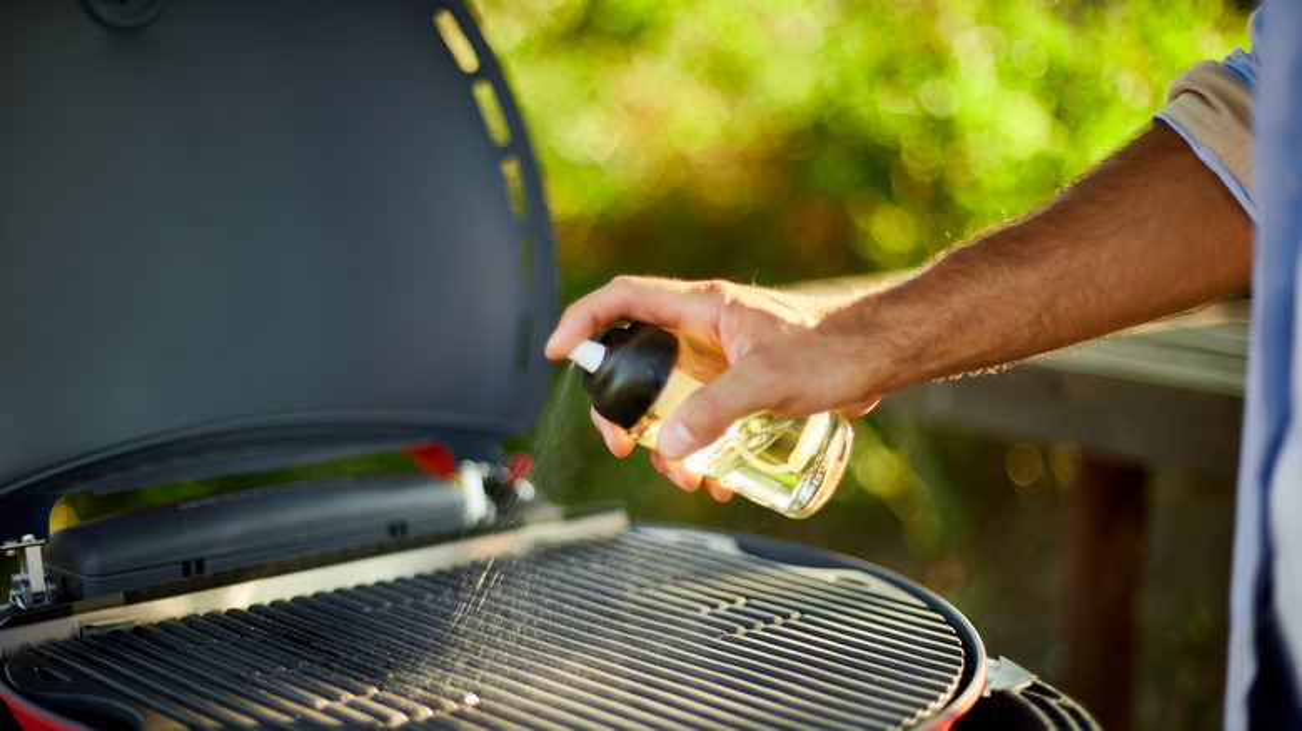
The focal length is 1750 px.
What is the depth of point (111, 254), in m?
1.036
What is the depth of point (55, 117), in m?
1.009
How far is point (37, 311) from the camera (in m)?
1.004
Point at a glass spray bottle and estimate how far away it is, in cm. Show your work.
Location: (746, 446)
Edges: (580, 346), (833, 486)
Size in the image = √((833 − 580)² + (486 − 346)²) = 289 px
Physical size ≈ 16.5 cm
Distance from the camera = focal length × physical size / size in the image = 1750 × 16.5 / 289 = 99.9 cm
